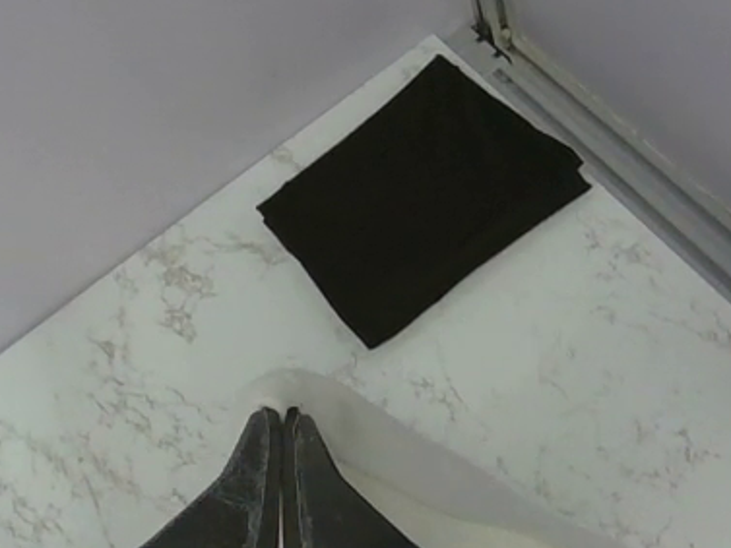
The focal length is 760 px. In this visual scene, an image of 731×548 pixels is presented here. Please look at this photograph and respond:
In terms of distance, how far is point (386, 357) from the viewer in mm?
632

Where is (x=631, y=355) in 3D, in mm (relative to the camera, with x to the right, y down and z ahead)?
(194, 61, 573)

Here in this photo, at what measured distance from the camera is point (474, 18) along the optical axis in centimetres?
79.3

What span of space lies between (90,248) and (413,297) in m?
0.338

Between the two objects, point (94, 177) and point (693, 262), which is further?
point (94, 177)

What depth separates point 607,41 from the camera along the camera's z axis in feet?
2.089

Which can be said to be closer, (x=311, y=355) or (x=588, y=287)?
(x=588, y=287)

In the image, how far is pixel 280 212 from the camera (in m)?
0.725

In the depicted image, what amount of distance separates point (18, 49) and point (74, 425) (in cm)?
34.3

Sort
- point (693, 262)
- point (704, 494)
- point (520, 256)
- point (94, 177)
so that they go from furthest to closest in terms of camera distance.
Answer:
point (94, 177) → point (520, 256) → point (693, 262) → point (704, 494)

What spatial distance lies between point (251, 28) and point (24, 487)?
1.554ft

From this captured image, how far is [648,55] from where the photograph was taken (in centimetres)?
59.6

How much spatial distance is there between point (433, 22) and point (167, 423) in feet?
1.533

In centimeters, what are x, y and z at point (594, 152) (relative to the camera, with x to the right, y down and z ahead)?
(19.6, -10.5, 68.6)

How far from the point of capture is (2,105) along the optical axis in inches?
23.37

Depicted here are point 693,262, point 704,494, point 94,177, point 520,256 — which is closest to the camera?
point 704,494

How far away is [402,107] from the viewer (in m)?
0.737

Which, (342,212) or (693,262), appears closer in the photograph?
(693,262)

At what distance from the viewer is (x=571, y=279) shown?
61.6cm

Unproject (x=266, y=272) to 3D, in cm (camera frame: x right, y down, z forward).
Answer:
(-9.4, -0.1, 71.2)

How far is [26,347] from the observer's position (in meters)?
0.763

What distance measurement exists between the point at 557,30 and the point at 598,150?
0.112 meters

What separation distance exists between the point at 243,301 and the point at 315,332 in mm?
85
